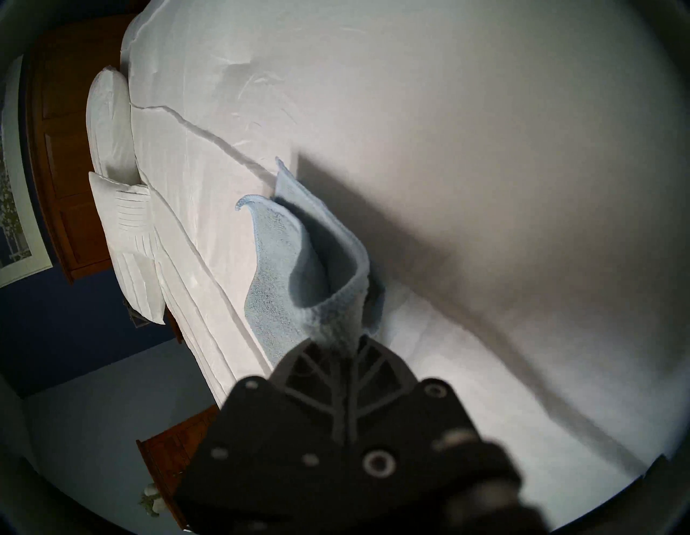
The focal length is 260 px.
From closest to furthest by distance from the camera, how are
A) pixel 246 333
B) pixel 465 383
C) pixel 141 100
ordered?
pixel 465 383
pixel 246 333
pixel 141 100

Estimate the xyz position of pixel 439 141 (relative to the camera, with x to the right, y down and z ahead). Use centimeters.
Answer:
(3.4, -4.2, 8.8)

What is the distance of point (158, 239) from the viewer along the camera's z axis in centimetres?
86.5

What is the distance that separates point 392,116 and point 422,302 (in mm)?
76

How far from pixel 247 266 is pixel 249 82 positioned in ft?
0.546

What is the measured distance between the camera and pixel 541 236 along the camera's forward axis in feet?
0.234

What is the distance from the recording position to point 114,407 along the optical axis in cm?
180.0

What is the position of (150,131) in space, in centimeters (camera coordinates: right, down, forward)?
(-44.7, -30.4, 54.1)

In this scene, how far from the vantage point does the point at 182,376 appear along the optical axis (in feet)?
7.231

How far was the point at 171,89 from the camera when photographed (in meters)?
0.358

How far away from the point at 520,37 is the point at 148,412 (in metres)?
2.781

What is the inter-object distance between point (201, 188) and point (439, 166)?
13.15 inches

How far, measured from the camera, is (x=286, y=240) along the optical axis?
0.520 feet

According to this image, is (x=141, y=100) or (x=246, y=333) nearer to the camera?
(x=246, y=333)

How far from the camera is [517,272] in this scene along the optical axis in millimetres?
79

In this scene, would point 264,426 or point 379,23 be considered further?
point 379,23

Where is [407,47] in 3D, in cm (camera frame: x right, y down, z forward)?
(2.4, -7.9, 8.6)

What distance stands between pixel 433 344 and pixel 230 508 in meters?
0.093

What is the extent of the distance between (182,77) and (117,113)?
2.615ft

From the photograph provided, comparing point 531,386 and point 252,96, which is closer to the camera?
point 531,386

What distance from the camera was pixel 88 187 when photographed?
133.6cm

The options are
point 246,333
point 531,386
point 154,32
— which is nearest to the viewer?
point 531,386

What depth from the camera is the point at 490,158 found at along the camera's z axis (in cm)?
7.7
